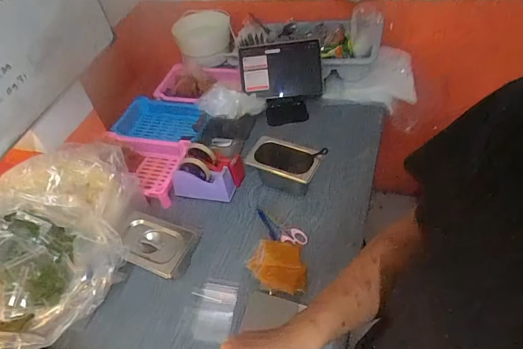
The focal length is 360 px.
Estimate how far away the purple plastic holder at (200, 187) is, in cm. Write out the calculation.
Edge pixels: (172, 185), (235, 185)
Real size ~ 16.4 cm
Apparent size = 235 - 172 = 63 px
Depth = focal length * real size / apparent size = 360 * 16.4 / 63 = 93.7 cm
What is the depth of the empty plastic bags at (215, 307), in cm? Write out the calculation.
Edge pixels: (215, 279), (215, 343)
Real size ~ 13.6 cm
Apparent size = 343 - 279 = 64 px
Depth = focal length * real size / apparent size = 360 * 13.6 / 64 = 76.5 cm
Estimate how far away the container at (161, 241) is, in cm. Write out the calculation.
Edge pixels: (122, 234), (190, 258)
Real size ~ 16.4 cm
Apparent size = sqrt((190 - 122)**2 + (258 - 234)**2) = 72 px
Depth = focal length * real size / apparent size = 360 * 16.4 / 72 = 82.0 cm
